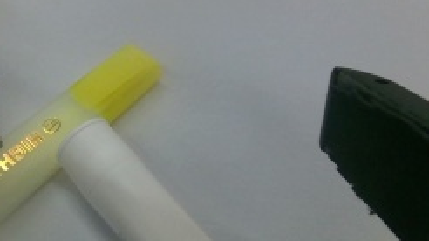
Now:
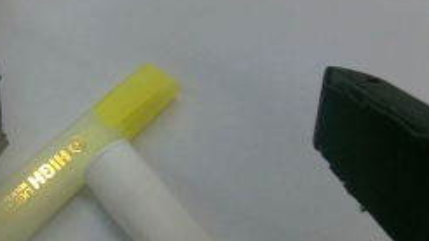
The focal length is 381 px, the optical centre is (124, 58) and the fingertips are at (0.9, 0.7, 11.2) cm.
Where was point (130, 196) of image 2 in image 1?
[107, 176]
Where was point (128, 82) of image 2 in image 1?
[108, 63]
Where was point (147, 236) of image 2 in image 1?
[124, 219]
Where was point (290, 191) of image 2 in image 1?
[287, 180]
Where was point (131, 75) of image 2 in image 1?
[112, 56]
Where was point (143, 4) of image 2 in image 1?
out of view
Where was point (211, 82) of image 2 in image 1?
[198, 67]
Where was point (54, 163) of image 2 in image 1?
[26, 144]
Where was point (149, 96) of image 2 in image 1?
[130, 76]
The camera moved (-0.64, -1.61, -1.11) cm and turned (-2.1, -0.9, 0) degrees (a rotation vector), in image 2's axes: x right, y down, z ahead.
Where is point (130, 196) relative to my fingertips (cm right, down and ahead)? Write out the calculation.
Match in image 1: (107, 176)
Lens distortion: small
Without the rotation = (107, 176) rotated by (2.1, 0.9, 0) degrees = (113, 161)
Shift in y = 161 - 196 = -35 px
Pixels from centre = 161 - 58 = 103 px
Depth = (focal length * move down - pixels from centre * move ahead) / shift = (381 * (-1.61) - 103 * (-1.11)) / (-35) = (-613.41 - (-114.33)) / (-35) = -499.08 / (-35) = 14.3 cm
Right of the camera = (x - centre x) * depth / focal length = (130 - 124) * 14.3 / 381 = 0.2 cm
Down from the camera = (y - centre y) * depth / focal length = (196 - 58) * 14.3 / 381 = 5.2 cm
Offset = (right, down, depth) - fingertips = (0.2, 5.2, 14.3) - (0.9, 0.7, 11.2) = (-0.7, 4.5, 3.1) cm
Between the fingers? no
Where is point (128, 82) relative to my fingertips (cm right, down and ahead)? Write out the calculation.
Match in image 1: (108, 63)
Lens distortion: small
Without the rotation = (108, 63) rotated by (2.1, 0.9, 0) degrees = (114, 49)
Shift in y = 49 - 82 = -33 px
Pixels from centre = 49 - 58 = -9 px
Depth = (focal length * move down - pixels from centre * move ahead) / shift = (381 * (-1.61) - (-9) * (-1.11)) / (-33) = (-613.41 - 9.99) / (-33) = -623.4 / (-33) = 18.9 cm
Right of the camera = (x - centre x) * depth / focal length = (128 - 124) * 18.9 / 381 = 0.2 cm
Down from the camera = (y - centre y) * depth / focal length = (82 - 58) * 18.9 / 381 = 1.2 cm
Offset = (right, down, depth) - fingertips = (0.2, 1.2, 18.9) - (0.9, 0.7, 11.2) = (-0.7, 0.5, 7.7) cm
Between the fingers? no
